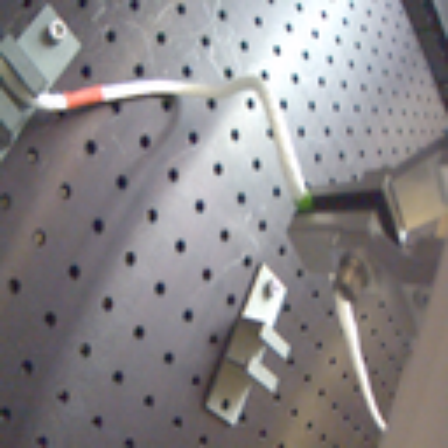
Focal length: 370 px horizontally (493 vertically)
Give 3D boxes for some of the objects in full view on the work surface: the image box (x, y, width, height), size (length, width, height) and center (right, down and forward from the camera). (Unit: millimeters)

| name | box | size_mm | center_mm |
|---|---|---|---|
| metal bracket | [206, 266, 84, 161] | [89, 33, 29] | [23, 66, 253] |

